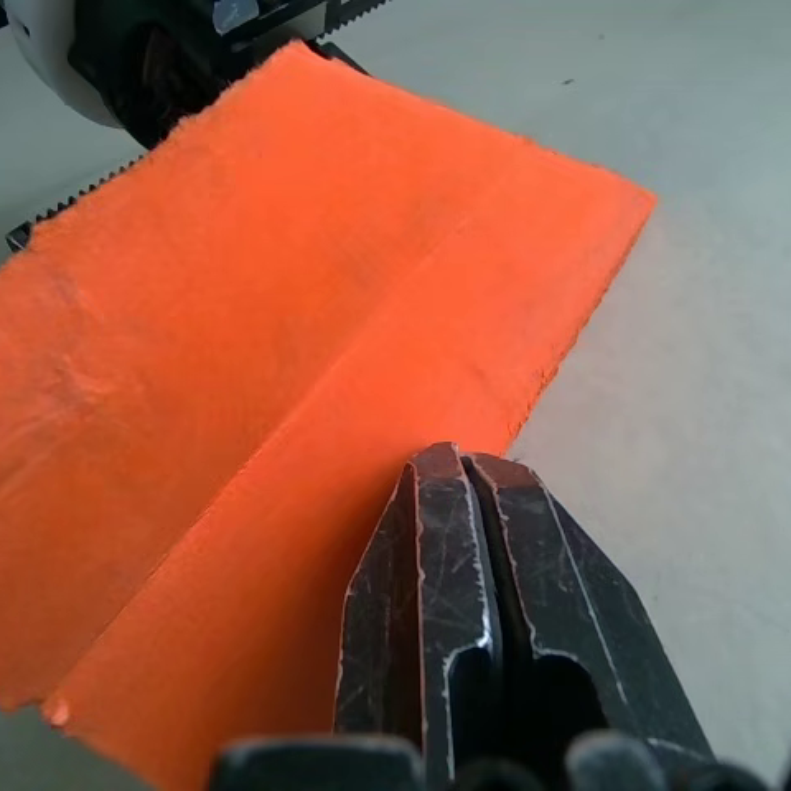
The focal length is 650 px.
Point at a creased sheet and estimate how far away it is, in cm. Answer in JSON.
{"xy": [272, 332], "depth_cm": 11.3}
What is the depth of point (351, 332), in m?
0.116
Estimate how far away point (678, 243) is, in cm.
13.2
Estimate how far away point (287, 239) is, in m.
0.122
